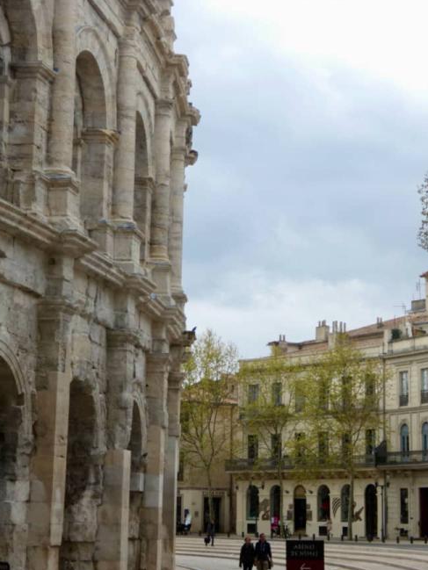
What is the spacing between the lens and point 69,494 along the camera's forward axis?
83.1 ft

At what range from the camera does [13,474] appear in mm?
21309

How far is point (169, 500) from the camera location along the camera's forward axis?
32.2 metres

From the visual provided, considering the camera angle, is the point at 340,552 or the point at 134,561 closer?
the point at 134,561

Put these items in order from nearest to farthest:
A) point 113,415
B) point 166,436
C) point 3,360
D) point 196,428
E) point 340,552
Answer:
point 3,360
point 113,415
point 166,436
point 340,552
point 196,428

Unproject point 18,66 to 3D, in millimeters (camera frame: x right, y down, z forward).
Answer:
(-3850, -4299, 22876)

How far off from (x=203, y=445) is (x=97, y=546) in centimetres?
4539

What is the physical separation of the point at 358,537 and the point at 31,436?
47.4 metres

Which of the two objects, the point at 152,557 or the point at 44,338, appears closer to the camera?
the point at 44,338

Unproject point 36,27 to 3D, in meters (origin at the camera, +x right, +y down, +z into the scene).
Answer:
(-3.50, -5.08, 22.99)

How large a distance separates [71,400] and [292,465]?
48814mm

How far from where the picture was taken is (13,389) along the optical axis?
2145 cm

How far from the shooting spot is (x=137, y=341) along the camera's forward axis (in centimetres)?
2677

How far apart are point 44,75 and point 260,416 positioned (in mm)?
48561

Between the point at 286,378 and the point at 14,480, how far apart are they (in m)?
51.1

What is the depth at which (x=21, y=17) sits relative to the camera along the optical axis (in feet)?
75.4

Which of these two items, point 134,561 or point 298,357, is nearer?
point 134,561

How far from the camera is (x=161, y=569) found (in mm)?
30481

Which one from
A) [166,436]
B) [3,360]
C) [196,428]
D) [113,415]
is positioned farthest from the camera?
[196,428]

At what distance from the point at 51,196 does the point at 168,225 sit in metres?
10.4

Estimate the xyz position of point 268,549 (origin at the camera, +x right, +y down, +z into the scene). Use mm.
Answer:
(1353, 6569, 28821)

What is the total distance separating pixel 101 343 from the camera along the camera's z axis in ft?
84.2

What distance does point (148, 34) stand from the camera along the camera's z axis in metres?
30.5
